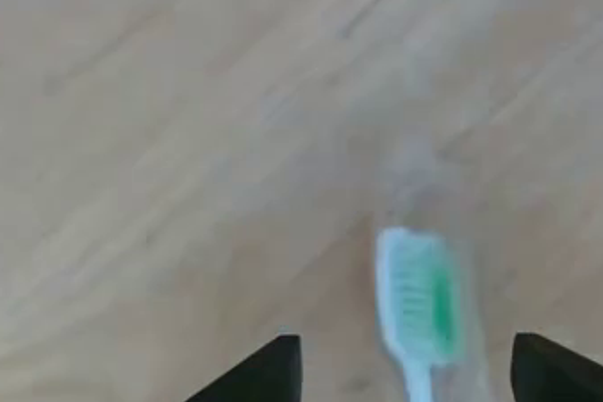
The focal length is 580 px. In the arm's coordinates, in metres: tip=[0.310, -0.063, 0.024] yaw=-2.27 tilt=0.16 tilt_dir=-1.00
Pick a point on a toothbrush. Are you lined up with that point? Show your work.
Toothbrush: pixel (420, 306)
Where the gripper would land: (384, 300)
Error right in the image: about 0.008 m
Error up in the image: about -0.002 m
Image right, in the arm's axes = (cos(yaw), sin(yaw)) = (cos(-2.27), sin(-2.27)) = (-0.644, -0.765)
Image up, in the arm's axes = (-sin(yaw), cos(yaw)) = (0.765, -0.644)
Move = error right * image right + error up * image up = 0.008 * (-0.644, -0.765) + (-0.002) * (0.765, -0.644) = (-0.007, -0.005) m
Goal = tip + move = (0.310, -0.063) + (-0.007, -0.005) = (0.303, -0.068) m
Length of the move = sqrt((-0.007)^2 + (-0.005)^2) = 0.009 m
Lined up (within 0.02 m)? 0.009 < 0.02, so yes
